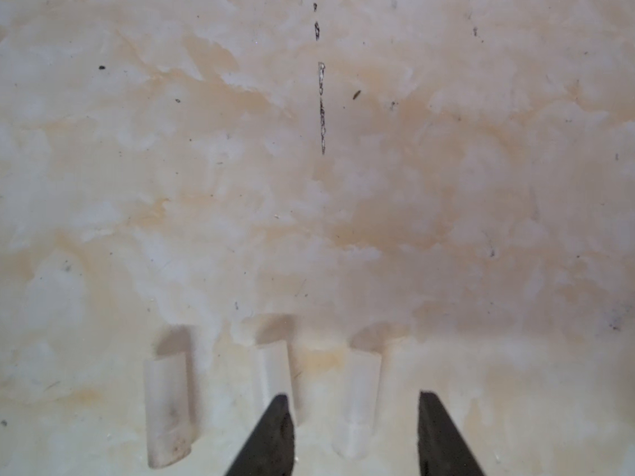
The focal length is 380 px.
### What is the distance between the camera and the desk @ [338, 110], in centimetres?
17.4

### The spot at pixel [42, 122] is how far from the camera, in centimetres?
17.7

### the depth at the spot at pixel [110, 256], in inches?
6.7

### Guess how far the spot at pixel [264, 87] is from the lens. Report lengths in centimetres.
17.6

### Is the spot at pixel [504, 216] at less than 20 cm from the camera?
Yes

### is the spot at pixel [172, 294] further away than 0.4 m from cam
No

